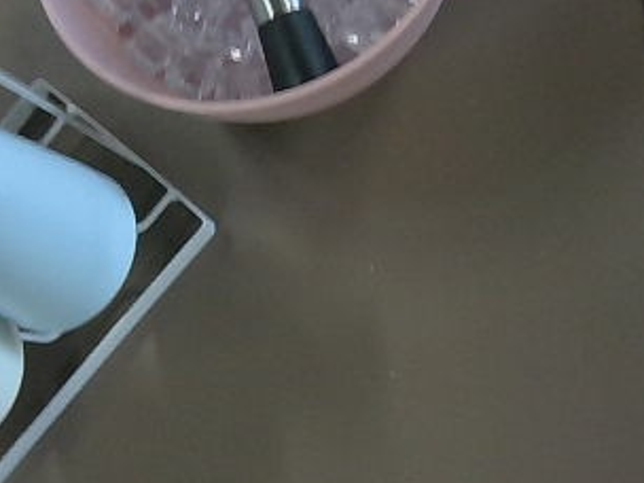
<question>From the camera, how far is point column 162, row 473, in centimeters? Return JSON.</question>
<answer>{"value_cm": 47.4}</answer>
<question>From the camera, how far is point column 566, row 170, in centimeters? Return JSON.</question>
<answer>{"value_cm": 45.6}</answer>
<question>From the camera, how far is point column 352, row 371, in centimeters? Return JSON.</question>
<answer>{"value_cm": 46.1}</answer>
